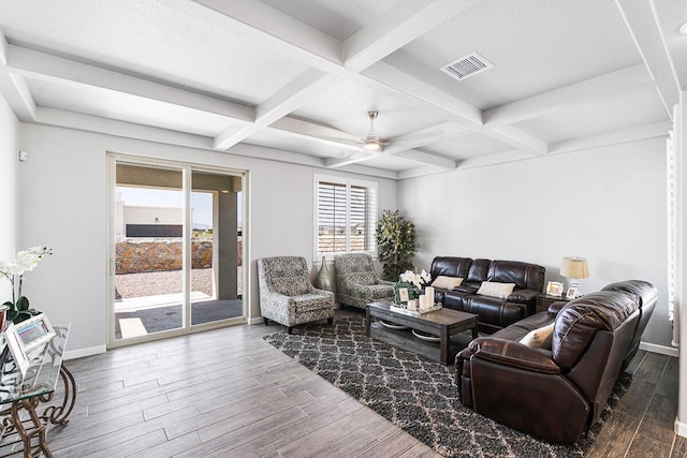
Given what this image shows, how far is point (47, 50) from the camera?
242cm

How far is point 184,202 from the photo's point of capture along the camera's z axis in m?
4.64

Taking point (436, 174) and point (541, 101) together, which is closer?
point (541, 101)

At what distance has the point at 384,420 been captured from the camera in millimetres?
2504

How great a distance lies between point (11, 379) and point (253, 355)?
88.2 inches

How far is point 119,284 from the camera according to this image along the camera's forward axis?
425 cm

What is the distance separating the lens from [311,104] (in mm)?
3412

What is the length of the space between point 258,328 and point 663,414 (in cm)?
441

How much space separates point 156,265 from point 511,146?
527 centimetres

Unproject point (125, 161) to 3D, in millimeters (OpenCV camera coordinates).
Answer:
(-2755, -853, 4176)

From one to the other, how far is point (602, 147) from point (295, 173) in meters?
4.45

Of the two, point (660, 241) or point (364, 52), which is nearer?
point (364, 52)

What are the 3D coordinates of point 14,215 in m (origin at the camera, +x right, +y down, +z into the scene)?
(-3.24, -0.14, 3.26)

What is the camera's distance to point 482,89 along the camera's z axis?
307 cm

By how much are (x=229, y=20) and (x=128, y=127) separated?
113 inches

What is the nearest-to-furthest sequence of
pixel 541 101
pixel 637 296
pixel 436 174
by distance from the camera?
pixel 637 296 → pixel 541 101 → pixel 436 174

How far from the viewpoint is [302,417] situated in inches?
101

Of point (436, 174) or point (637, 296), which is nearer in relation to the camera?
point (637, 296)

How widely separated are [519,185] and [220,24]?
4.93 metres

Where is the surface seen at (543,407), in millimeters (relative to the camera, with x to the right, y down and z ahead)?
(1336, 1189, 2209)

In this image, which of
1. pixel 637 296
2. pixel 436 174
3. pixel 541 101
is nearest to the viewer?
pixel 637 296

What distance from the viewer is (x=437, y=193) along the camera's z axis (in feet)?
21.2

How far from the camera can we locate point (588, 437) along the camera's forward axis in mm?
2297
